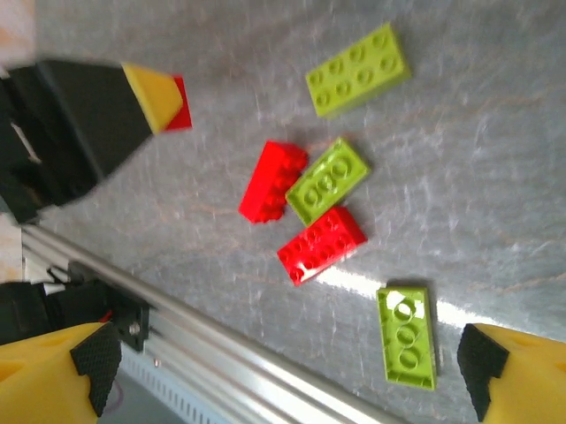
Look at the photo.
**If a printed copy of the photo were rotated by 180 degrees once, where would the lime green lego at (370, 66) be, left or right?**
left

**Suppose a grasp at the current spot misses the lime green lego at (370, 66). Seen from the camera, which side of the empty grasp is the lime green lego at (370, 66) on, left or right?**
right

